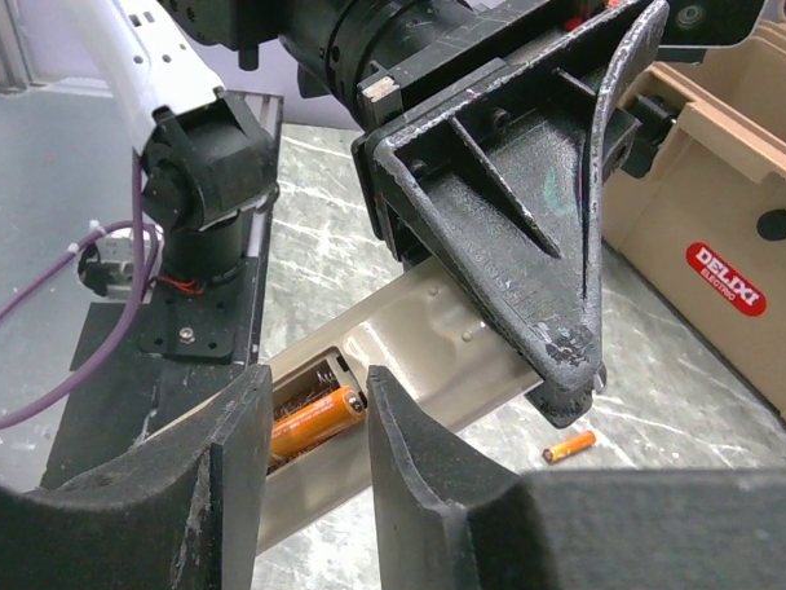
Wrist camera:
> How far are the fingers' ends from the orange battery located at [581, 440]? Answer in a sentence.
The distance separating the orange battery located at [581, 440] from the fingertips is 333 mm.
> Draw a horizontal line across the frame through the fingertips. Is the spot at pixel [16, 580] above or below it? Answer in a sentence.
In the frame, the spot at pixel [16, 580] is below the fingertips.
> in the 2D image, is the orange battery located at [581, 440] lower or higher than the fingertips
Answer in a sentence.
In the 2D image, the orange battery located at [581, 440] appears lower than the fingertips.
